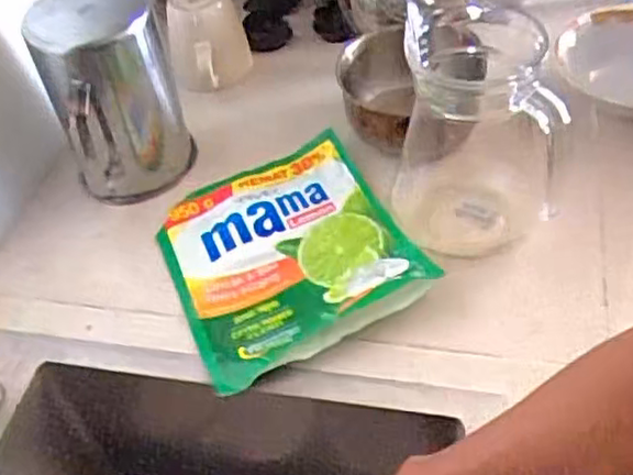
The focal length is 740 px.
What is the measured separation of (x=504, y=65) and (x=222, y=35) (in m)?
0.331

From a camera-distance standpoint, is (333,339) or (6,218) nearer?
(333,339)

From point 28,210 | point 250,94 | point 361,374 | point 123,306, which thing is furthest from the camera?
point 250,94

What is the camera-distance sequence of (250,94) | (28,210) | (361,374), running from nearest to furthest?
(361,374), (28,210), (250,94)

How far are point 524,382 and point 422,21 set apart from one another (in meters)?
0.290

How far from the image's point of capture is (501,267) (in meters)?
0.630

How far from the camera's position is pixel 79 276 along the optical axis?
0.684 metres

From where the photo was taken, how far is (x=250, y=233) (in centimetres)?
67.9

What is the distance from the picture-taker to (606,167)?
77.8 cm

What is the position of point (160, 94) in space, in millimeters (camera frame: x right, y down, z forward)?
(-150, -138, 710)

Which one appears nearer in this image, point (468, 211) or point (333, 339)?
point (333, 339)

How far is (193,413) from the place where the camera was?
2.238 ft

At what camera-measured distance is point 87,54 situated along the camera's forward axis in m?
0.617

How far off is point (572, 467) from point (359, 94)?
47.7 centimetres

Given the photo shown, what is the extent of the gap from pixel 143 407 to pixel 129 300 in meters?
0.100

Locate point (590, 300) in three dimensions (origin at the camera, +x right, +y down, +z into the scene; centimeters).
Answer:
(23.0, 5.3, 61.6)

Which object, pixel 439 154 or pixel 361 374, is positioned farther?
pixel 439 154

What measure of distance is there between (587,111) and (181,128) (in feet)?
1.349

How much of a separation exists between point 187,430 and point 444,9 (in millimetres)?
442

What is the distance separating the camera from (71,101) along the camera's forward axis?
631mm

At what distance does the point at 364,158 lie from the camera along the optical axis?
0.774 m

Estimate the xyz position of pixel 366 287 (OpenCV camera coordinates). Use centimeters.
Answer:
(4.2, 4.2, 62.6)

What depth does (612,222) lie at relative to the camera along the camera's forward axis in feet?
2.641
